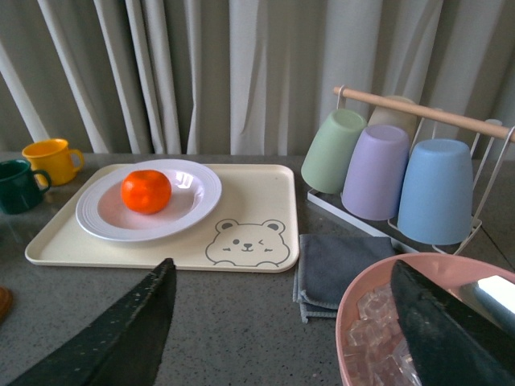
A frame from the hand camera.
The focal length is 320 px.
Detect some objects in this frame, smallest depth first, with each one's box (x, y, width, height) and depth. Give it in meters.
1. pink bowl: [336, 253, 179, 133], 0.297 m
2. blue cup: [398, 138, 75, 107], 0.348 m
3. cup drying rack: [307, 85, 208, 170], 0.353 m
4. purple cup: [341, 125, 69, 95], 0.388 m
5. dark gray cloth: [293, 234, 105, 88], 0.399 m
6. green cup: [301, 109, 66, 85], 0.443 m
7. orange persimmon: [121, 170, 51, 45], 0.474 m
8. white plate: [76, 159, 145, 83], 0.483 m
9. cream tray: [25, 164, 274, 109], 0.484 m
10. green cup: [0, 159, 51, 55], 0.523 m
11. yellow mug: [22, 138, 62, 48], 0.574 m

